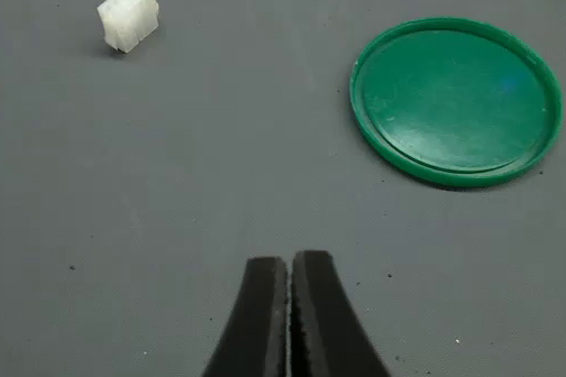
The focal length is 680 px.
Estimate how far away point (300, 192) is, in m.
0.274
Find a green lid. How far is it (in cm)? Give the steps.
Location: (455, 99)
Edge pixels: (350, 102), (562, 102)
Size in the image = 562 - 350 = 212 px
True size ≈ 8.6 cm
Distance from the camera = focal length * true size / size in the image = 680 * 8.6 / 212 = 27.6 cm
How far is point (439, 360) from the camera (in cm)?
23.1
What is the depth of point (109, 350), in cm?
24.0
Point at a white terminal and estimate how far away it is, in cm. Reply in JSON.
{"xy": [129, 15], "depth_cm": 31.6}
